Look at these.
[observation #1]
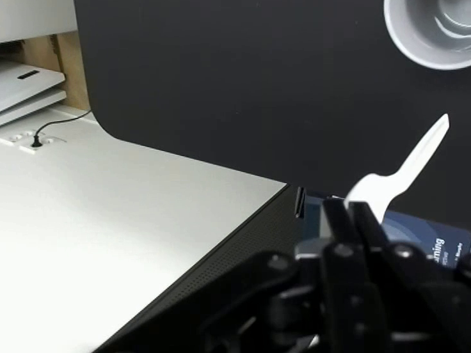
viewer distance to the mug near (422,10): 36.0 cm.
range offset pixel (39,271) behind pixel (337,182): 59.2 cm.
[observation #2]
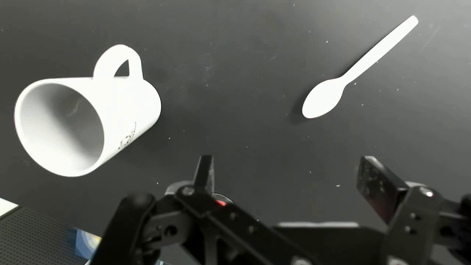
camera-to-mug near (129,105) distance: 25.5 cm.
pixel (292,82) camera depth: 31.0 cm.
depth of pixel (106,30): 32.7 cm.
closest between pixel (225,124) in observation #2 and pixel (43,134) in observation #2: Pixel (43,134) in observation #2.
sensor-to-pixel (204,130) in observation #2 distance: 34.4 cm.
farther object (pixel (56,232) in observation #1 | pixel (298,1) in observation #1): Pixel (56,232) in observation #1.
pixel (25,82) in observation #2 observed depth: 36.3 cm.
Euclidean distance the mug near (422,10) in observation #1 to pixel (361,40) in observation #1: 9.9 cm.
